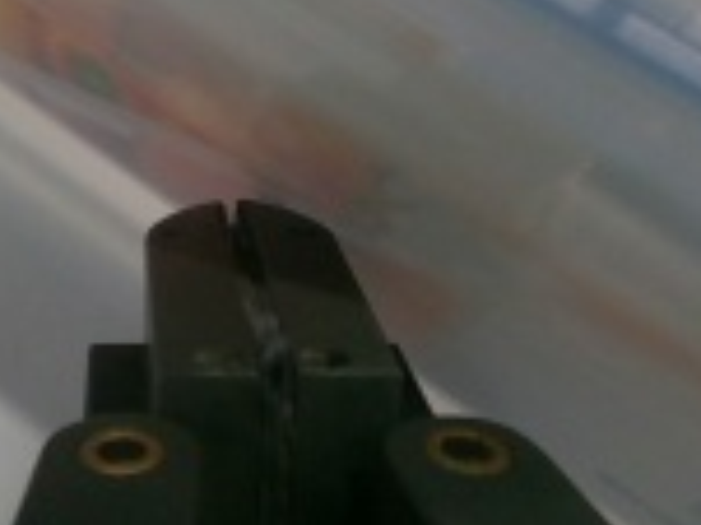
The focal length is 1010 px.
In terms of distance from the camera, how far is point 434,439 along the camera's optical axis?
0.079 metres

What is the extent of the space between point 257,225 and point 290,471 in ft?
0.121

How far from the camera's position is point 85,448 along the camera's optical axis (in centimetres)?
7.2

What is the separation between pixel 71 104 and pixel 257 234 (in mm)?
49

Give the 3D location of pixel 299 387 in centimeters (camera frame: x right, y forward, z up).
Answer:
(-0.4, 8.0, -1.0)

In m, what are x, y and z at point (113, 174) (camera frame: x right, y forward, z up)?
(-0.033, 0.137, 0.012)

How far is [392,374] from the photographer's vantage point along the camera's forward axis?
0.082 meters

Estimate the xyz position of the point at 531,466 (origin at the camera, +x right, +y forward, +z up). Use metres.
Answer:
(0.013, 0.077, -0.015)

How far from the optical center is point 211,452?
3.15 inches

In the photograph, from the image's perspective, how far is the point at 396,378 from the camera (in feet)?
0.271

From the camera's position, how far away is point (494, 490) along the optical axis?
0.242 ft

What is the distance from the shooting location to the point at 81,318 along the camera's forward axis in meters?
0.132

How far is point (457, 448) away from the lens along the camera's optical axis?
0.261 feet

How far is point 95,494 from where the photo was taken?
0.067 meters

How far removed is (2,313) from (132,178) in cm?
2.6
